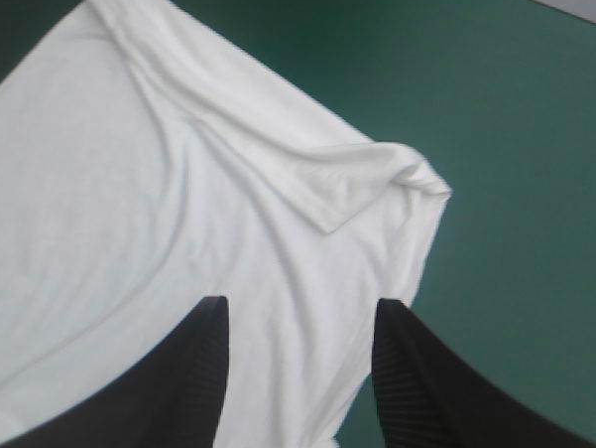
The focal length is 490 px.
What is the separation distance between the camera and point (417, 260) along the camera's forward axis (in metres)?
0.409

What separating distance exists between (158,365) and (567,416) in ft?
1.240

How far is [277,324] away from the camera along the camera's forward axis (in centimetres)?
39.9

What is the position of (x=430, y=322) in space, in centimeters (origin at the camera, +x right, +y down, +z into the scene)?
(10.6, 7.8, 39.5)

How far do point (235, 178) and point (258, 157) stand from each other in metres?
0.028

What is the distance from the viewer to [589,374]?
378mm

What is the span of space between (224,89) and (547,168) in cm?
30.2

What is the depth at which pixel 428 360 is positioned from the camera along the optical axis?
0.296 ft

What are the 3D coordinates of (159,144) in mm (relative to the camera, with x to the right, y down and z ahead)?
(-130, -74, 455)

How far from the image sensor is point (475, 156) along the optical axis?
0.437m

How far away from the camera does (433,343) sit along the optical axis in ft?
0.319

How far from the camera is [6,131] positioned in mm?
467

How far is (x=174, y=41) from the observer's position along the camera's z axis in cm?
48.7

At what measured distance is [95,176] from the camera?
0.448 m

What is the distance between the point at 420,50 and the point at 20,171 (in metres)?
0.396

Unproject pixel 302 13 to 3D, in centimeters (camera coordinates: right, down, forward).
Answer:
(0.5, -21.5, 49.4)

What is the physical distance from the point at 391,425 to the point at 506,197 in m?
0.362

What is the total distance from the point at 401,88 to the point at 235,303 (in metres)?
0.251
